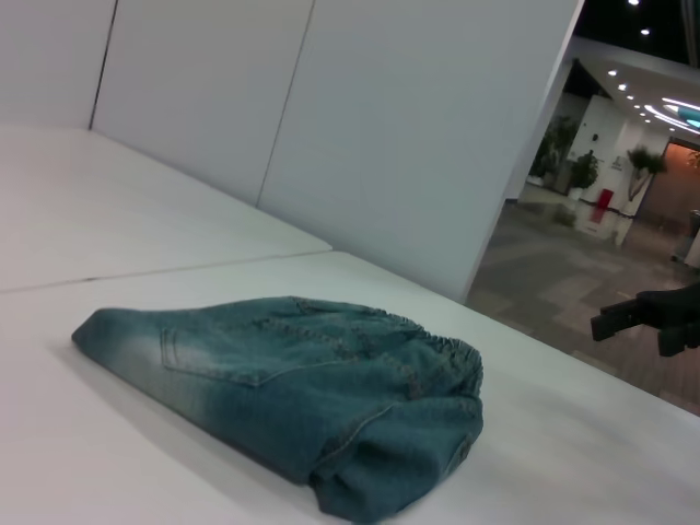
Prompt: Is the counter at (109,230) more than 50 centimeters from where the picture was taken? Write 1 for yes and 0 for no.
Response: 1

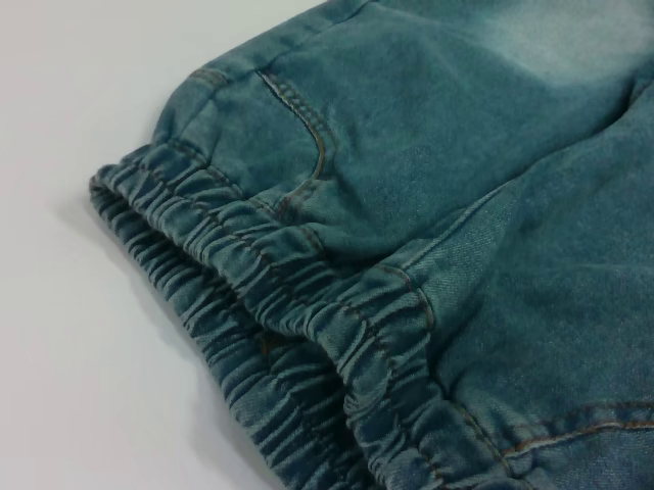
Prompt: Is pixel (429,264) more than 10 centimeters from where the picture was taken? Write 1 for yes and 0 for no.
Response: 1

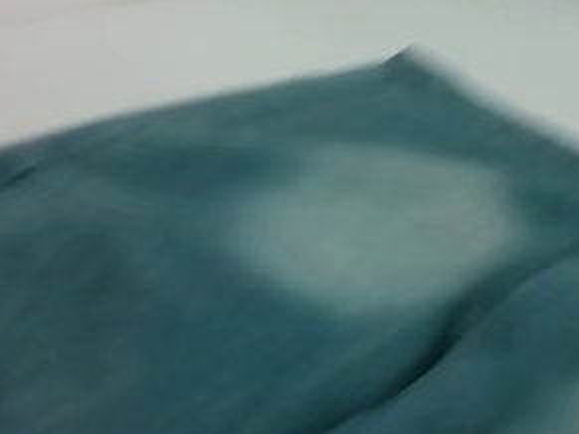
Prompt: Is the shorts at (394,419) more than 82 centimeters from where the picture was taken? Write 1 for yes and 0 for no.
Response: 0

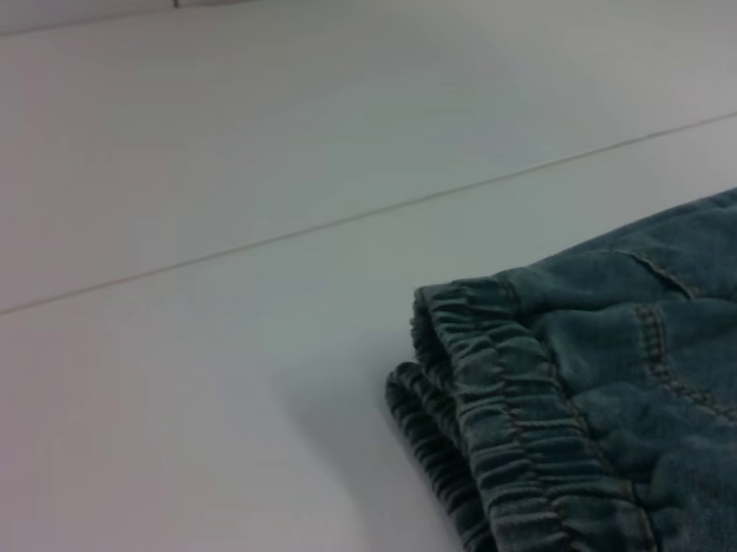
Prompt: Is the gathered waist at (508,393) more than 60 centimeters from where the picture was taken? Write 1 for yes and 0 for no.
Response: 0

